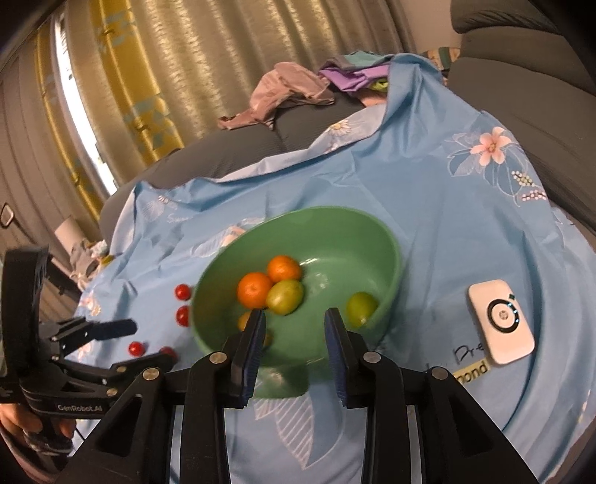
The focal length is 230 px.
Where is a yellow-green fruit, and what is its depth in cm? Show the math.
Pixel: (286, 295)
Endpoints: (273, 311), (297, 281)
Size in the image = sqrt((297 - 273)^2 + (311 - 281)^2) = 38 px
Actual size: about 4.3 cm
Depth = focal length * actual size / size in the image = 230 * 4.3 / 38 = 26.0 cm
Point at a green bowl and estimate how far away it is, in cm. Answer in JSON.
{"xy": [346, 252], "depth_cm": 27.3}
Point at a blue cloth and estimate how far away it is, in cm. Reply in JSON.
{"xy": [447, 178], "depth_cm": 38.2}
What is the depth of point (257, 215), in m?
0.455
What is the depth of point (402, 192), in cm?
38.6
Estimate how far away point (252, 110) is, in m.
0.585
